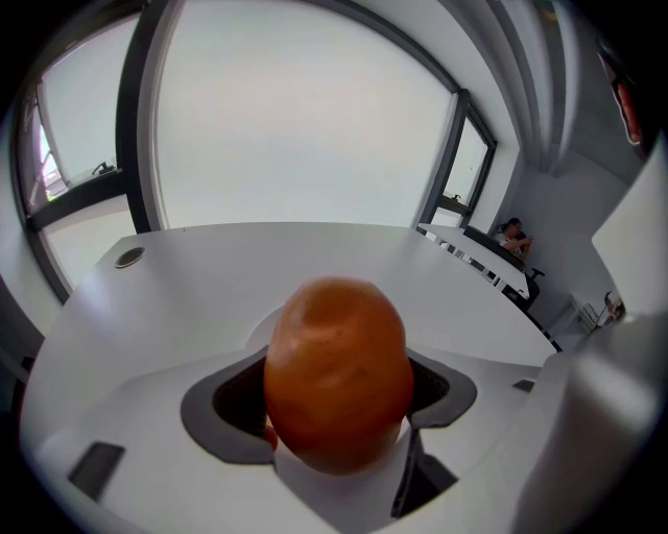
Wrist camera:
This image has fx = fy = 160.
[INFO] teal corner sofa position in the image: can't see any teal corner sofa
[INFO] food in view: yes
